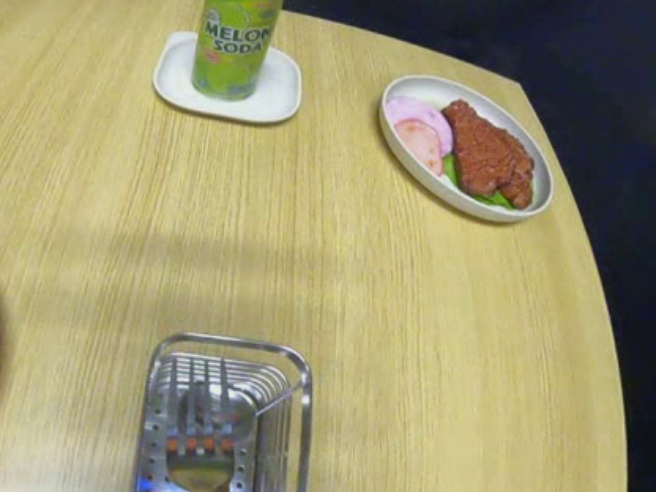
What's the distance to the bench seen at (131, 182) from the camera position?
37.1 cm
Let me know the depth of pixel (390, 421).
32.1 cm
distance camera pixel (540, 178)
50.2 cm
